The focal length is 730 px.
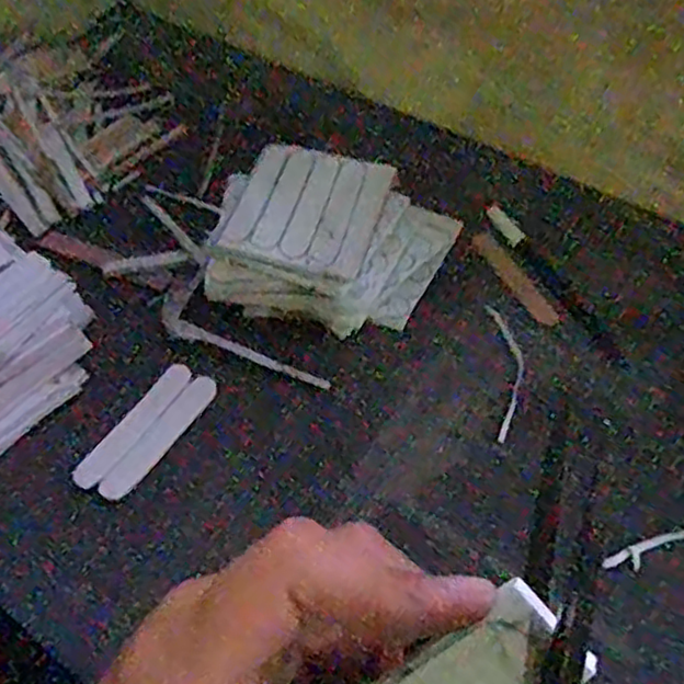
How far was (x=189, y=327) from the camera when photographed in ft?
1.48

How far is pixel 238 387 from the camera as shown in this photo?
1.446 ft

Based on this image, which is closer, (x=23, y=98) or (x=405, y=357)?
(x=405, y=357)

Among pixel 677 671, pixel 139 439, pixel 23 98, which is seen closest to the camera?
pixel 677 671

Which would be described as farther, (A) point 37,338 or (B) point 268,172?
(B) point 268,172

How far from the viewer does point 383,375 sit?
0.44 m

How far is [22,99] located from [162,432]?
12.18 inches

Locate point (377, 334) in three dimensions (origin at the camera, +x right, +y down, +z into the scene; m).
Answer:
(0.022, -0.004, 0.452)

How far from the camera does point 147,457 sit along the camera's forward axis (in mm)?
421

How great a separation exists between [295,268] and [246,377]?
0.07 meters

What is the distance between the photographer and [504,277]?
0.48 m

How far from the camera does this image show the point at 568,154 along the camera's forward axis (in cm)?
50.5

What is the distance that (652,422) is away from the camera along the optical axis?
43.1 cm

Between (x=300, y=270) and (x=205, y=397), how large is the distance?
0.312ft

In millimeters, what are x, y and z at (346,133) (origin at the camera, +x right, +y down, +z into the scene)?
(3, -144, 505)

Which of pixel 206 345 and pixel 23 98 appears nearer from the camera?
pixel 206 345

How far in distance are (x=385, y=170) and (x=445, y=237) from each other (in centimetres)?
6.7

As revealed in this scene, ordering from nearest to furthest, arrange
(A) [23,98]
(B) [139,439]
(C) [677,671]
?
(C) [677,671]
(B) [139,439]
(A) [23,98]

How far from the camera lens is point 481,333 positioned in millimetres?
462

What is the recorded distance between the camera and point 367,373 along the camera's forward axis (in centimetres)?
44.3

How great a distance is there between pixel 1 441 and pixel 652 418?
377 millimetres

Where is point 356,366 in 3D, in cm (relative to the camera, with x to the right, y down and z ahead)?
(0.9, 1.5, 44.4)

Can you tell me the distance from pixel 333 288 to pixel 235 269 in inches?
2.41
